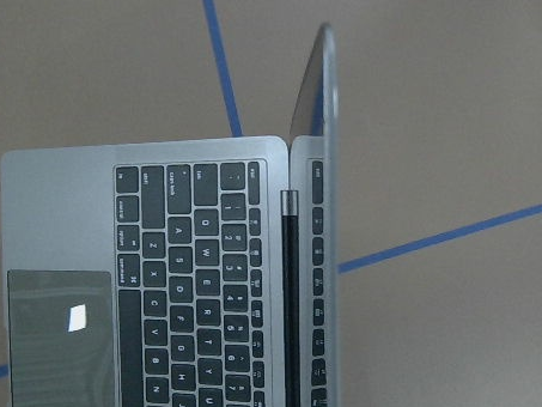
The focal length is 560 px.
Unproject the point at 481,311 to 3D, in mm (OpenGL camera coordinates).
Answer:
(237, -122, -612)

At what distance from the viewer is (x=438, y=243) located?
23.40 inches

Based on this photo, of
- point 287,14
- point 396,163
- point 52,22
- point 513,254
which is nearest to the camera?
point 52,22

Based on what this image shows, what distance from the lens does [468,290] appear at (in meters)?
0.607

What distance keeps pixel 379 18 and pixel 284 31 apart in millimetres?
107

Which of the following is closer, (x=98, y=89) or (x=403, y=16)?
(x=98, y=89)

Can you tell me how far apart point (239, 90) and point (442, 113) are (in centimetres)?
22.4

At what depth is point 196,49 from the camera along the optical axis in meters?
0.519

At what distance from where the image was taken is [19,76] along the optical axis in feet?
1.556

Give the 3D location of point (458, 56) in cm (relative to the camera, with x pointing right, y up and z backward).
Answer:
(20.4, 15.9, -60.4)

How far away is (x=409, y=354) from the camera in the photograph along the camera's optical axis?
585 millimetres

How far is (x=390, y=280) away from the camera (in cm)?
57.9

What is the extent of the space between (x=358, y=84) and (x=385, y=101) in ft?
0.115

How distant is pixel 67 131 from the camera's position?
1.593ft

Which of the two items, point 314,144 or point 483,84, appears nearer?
point 314,144

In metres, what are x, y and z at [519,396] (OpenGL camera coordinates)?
(0.291, -0.226, -0.628)

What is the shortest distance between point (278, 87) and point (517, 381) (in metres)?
0.432

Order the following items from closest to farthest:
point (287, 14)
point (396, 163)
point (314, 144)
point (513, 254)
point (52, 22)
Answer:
point (314, 144) → point (52, 22) → point (287, 14) → point (396, 163) → point (513, 254)

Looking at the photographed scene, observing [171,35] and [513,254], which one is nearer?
[171,35]

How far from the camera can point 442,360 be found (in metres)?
0.597

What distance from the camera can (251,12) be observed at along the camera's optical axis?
535 mm

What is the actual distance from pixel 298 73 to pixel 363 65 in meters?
0.072

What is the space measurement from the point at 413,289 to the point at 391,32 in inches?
10.60
